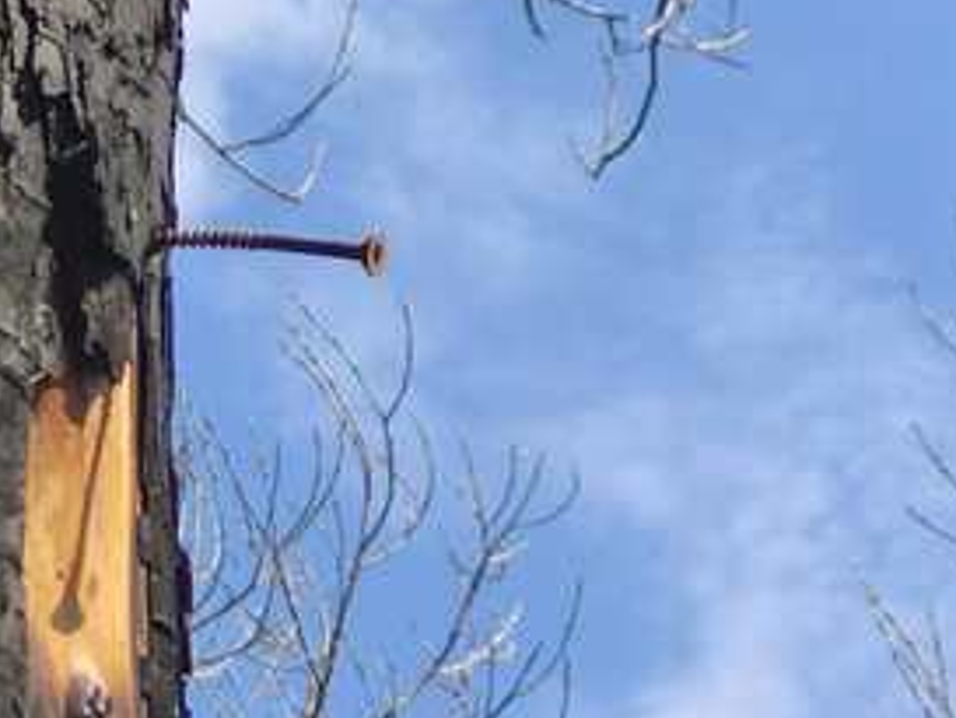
Depth estimate for the rusty screw near (x=285, y=243), please. [m] Number only.
Answer: 1.2
